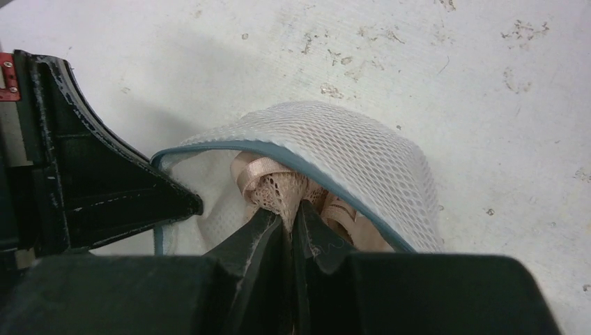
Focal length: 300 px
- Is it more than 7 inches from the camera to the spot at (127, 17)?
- yes
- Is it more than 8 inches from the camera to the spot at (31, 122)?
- no
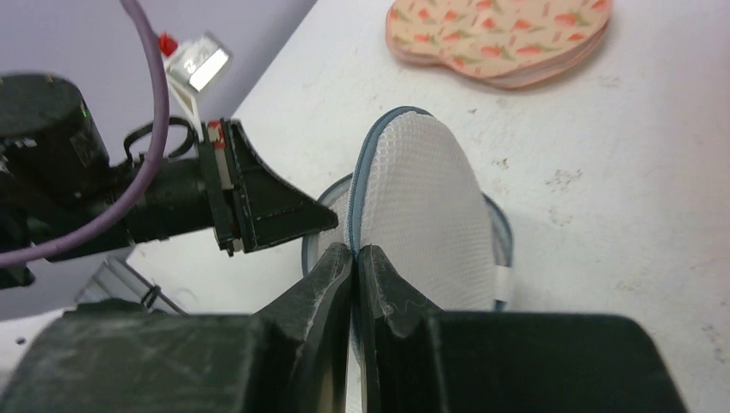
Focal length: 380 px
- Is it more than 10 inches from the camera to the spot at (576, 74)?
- yes
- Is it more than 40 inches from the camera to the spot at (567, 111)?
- no
